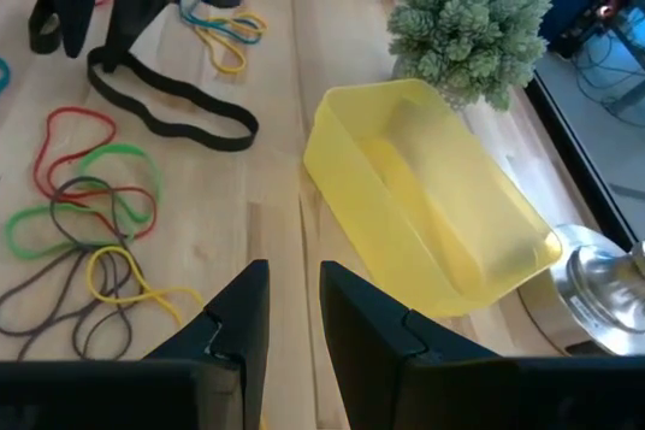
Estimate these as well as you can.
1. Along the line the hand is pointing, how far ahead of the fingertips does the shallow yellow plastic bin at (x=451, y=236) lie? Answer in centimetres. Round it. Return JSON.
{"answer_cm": 22}
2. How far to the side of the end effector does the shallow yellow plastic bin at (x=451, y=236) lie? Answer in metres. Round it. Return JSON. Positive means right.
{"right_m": 0.15}
